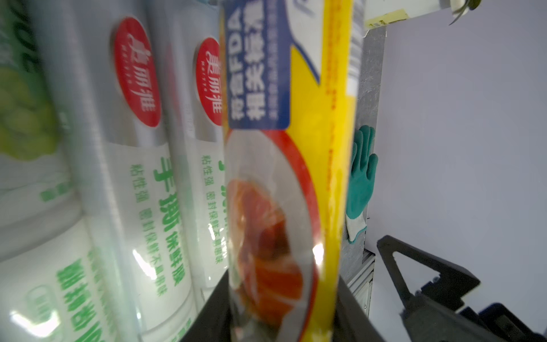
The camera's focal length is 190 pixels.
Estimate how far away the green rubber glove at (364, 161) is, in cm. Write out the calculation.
Physical size ~ 17.6 cm
Opposite edges: (358, 216), (368, 126)
Size in pixels = sqrt((368 - 358)**2 + (216 - 126)**2) = 91 px
Depth = focal length * physical size / size in pixels = 190 * 17.6 / 91 = 36.7 cm
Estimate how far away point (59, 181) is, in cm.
9.2
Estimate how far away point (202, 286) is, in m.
0.149
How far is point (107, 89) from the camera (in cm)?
9.8
